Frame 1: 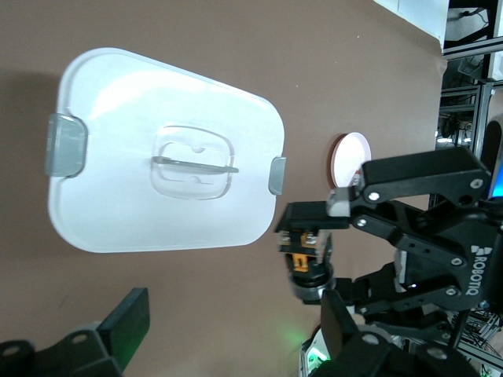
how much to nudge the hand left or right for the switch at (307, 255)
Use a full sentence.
The sideways correction needed to align the end effector with the switch at (307, 255) is 61mm to the right.
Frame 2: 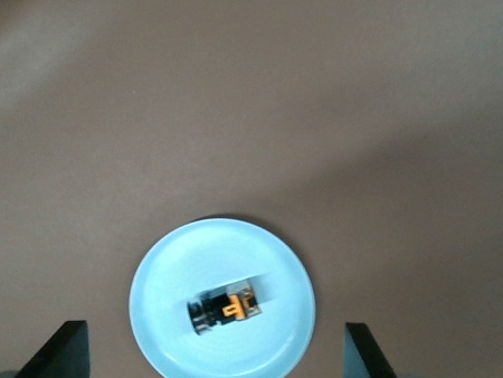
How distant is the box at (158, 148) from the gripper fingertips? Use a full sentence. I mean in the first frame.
Measured from the fingertips, the box at (158, 148) is 266mm away.
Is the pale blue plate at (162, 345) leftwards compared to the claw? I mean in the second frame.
yep
